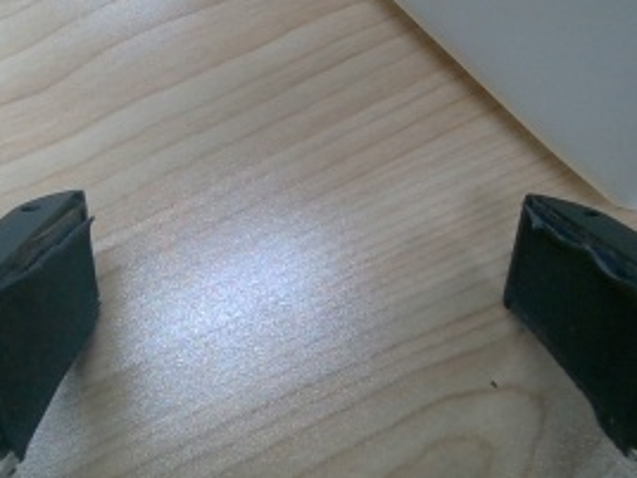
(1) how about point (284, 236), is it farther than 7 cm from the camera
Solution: yes
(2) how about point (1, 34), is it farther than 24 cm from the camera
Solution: no
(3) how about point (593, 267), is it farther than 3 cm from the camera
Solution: yes
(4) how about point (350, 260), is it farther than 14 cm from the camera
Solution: no
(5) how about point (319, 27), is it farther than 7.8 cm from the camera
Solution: yes
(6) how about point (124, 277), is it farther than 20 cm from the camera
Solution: no
